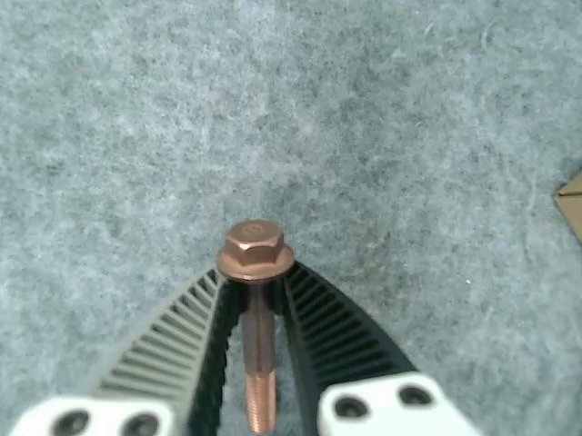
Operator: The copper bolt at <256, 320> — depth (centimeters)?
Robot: 12.3cm
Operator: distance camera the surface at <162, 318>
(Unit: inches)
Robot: 4.0in
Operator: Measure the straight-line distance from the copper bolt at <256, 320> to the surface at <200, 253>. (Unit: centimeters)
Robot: 3.9cm
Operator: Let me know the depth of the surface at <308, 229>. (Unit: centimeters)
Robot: 16.2cm
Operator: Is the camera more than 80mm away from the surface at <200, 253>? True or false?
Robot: True
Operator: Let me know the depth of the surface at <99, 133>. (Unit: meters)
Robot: 0.145m
